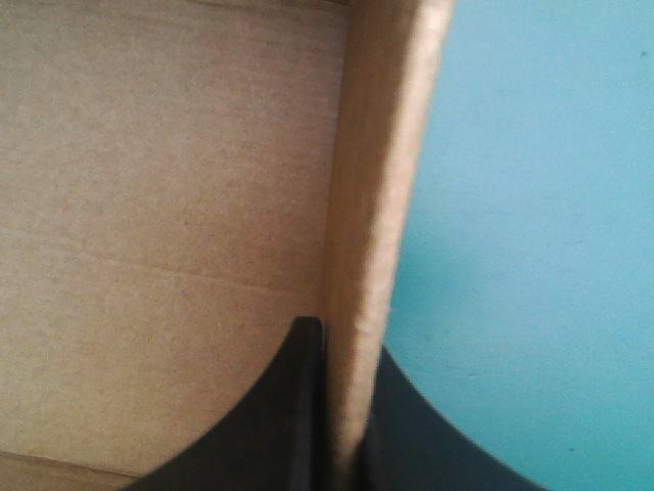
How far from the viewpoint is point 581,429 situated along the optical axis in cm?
18.6

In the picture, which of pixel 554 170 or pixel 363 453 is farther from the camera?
pixel 554 170

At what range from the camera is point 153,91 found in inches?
6.58

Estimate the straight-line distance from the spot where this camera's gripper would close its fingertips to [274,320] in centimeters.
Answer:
5.9

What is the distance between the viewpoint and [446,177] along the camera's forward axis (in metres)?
0.18

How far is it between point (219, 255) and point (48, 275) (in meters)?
0.06

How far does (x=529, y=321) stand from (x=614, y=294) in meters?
0.03

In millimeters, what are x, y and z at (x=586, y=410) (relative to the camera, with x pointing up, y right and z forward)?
(-69, 95, 185)

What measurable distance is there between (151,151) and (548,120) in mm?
136

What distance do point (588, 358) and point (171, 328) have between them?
15.0 cm

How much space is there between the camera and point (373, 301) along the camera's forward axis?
7.6 cm

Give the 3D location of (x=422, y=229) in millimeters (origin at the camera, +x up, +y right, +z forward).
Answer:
(-3, 35, 181)

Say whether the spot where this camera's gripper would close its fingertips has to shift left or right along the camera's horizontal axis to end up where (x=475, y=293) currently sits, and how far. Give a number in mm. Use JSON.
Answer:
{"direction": "right", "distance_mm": 53}

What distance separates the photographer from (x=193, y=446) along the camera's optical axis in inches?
2.72

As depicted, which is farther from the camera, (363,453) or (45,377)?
(45,377)

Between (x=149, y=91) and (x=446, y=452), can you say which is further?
(x=149, y=91)

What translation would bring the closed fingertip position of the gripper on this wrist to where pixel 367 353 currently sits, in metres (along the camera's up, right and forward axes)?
(0.012, 0.005, -0.046)

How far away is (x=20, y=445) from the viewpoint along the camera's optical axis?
18.9 cm

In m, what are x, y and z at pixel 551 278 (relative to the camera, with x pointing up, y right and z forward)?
(-0.020, 0.080, 0.181)

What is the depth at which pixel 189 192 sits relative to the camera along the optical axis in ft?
0.56

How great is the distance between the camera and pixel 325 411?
92mm

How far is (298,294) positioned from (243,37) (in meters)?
0.09

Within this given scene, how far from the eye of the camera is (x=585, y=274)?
180 mm

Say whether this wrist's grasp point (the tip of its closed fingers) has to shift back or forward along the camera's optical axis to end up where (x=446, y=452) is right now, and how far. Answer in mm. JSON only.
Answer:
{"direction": "back", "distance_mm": 54}
